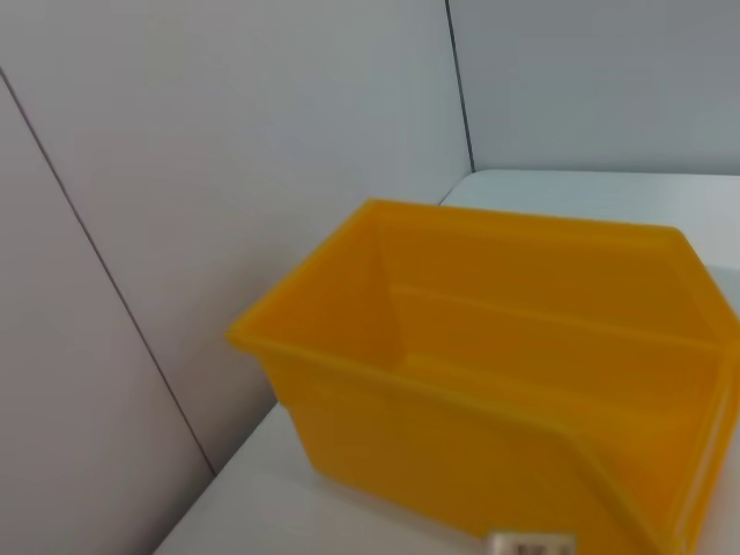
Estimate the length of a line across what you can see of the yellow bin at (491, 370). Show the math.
Real span ≈ 16.8 cm
Edges: (468, 531), (497, 213)
Span in pixels = √((497 − 468)² + (531 − 213)²) = 319 px
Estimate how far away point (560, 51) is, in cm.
60.8
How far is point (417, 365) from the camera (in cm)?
47.6
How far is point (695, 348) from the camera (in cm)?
35.8
